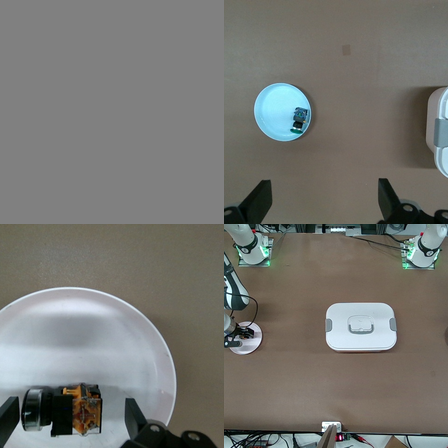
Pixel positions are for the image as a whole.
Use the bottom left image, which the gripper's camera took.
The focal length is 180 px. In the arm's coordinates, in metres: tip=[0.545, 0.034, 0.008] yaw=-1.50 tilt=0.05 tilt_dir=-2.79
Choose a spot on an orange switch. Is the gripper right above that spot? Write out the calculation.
Orange switch: pixel (75, 411)
Going straight down, the gripper lands at: (73, 402)
Gap right in the picture ≈ 0.002 m
Gap up in the picture ≈ 0.000 m
Picture right, in the arm's axes = (cos(yaw), sin(yaw)) = (cos(-1.50), sin(-1.50)) = (0.071, -0.997)
Picture up, in the arm's axes = (-sin(yaw), cos(yaw)) = (0.997, 0.071)
Move = gap right × picture right + gap up × picture up = 0.002 × (0.071, -0.997) + 0.000 × (0.997, 0.071) = (0.000, -0.002) m
Target = tip + move = (0.545, 0.034) + (0.000, -0.002) = (0.545, 0.032) m
Length of the move = √(0.000² + (-0.002)²) = 0.002 m
Lined up (within 0.02 m)? 0.002 < 0.02, so yes
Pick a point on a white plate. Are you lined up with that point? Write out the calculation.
White plate: pixel (70, 331)
Going straight down, the gripper lands at: (73, 402)
Gap right in the picture ≈ -0.001 m
Gap up in the picture ≈ 0.064 m
Picture right, in the arm's axes = (cos(yaw), sin(yaw)) = (cos(-1.50), sin(-1.50)) = (0.071, -0.997)
Picture up, in the arm's axes = (-sin(yaw), cos(yaw)) = (0.997, 0.071)
Move = gap right × picture right + gap up × picture up = -0.001 × (0.071, -0.997) + 0.064 × (0.997, 0.071) = (0.064, 0.006) m
Target = tip + move = (0.545, 0.034) + (0.064, 0.006) = (0.609, 0.040) m
Length of the move = √(0.064² + 0.006²) = 0.064 m
Lined up (within 0.02 m)? 0.064 ≥ 0.02, so no
